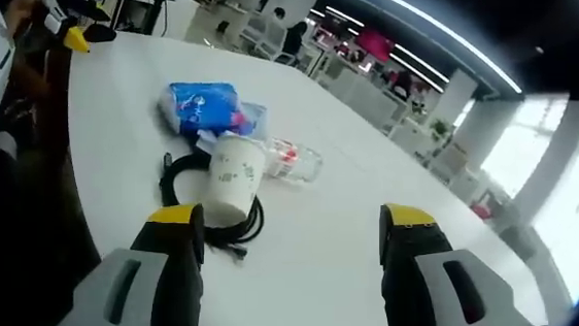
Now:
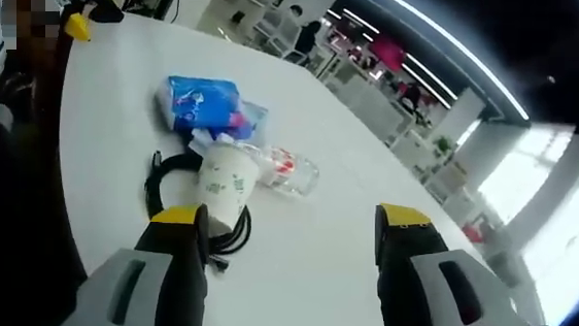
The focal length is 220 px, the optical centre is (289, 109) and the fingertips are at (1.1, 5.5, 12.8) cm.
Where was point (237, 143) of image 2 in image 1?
[241, 136]
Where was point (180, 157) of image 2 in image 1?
[189, 157]
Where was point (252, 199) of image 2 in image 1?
[261, 190]
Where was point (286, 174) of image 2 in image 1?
[291, 163]
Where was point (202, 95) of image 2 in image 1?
[203, 98]
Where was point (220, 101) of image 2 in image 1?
[221, 102]
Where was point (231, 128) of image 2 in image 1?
[233, 127]
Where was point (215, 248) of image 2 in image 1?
[231, 237]
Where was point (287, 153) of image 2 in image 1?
[290, 144]
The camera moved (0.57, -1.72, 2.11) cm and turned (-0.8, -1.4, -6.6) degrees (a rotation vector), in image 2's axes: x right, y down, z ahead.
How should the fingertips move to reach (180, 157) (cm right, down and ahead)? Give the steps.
Same point in image 1: (189, 157)
Lens distortion: too large to triangulate
Depth by eye ≈ 25.9 cm
Right of the camera ≈ -14.4 cm
Down from the camera ≈ 6.3 cm
From the fingertips = (right, down, depth) - fingertips = (-14.4, 6.3, 25.9) - (1.1, 5.5, 12.8) = (-15.5, 0.8, 13.1) cm
Would closing now pinch that exact spot? no
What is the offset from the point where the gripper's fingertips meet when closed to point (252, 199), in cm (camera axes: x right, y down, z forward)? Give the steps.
Same point in image 1: (261, 190)
Lens distortion: too large to triangulate
Depth by eye ≈ 29.3 cm
Right of the camera ≈ -5.3 cm
Down from the camera ≈ 12.9 cm
From the fingertips = (right, down, depth) - fingertips = (-5.3, 12.9, 29.3) - (1.1, 5.5, 12.8) = (-6.4, 7.4, 16.5) cm
Would closing now pinch that exact spot? no
